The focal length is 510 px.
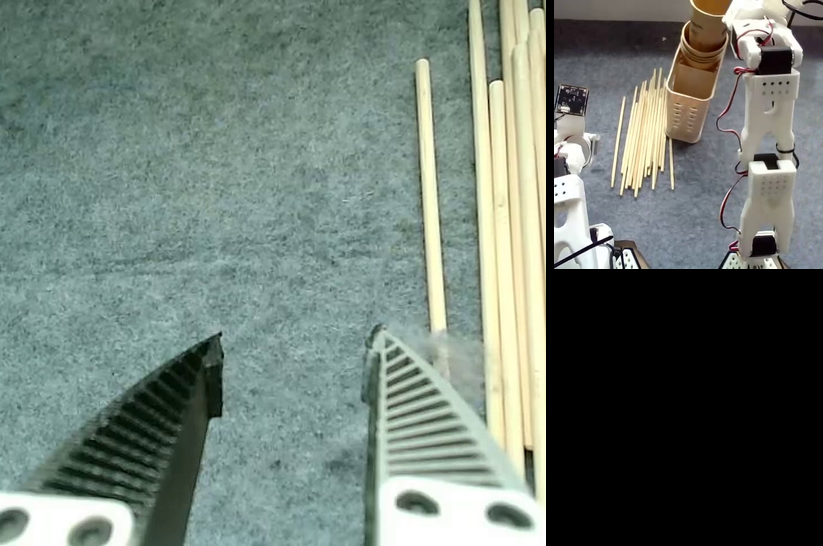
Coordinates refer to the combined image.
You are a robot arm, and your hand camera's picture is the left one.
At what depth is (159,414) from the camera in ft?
0.334

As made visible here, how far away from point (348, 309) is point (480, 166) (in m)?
0.075

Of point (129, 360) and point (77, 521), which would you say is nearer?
point (77, 521)

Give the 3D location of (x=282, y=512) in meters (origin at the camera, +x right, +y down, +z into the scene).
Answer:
(0.004, 0.090, 0.195)

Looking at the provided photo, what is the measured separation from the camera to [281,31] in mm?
243

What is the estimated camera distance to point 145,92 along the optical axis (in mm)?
253

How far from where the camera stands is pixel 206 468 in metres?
0.204

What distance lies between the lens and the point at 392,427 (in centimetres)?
9.6

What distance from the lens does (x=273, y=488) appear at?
19.7 cm

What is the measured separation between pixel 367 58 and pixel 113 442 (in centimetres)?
19.9

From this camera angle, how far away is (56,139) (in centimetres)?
25.9

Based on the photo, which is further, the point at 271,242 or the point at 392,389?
the point at 271,242

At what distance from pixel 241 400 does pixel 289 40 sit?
6.49 inches

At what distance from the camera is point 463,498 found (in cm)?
7.6

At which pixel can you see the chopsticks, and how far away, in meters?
(536,228), 0.190 meters

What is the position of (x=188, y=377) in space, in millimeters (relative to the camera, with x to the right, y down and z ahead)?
(-20, 24, 118)

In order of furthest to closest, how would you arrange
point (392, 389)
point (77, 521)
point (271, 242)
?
point (271, 242), point (392, 389), point (77, 521)

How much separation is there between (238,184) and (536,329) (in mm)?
131
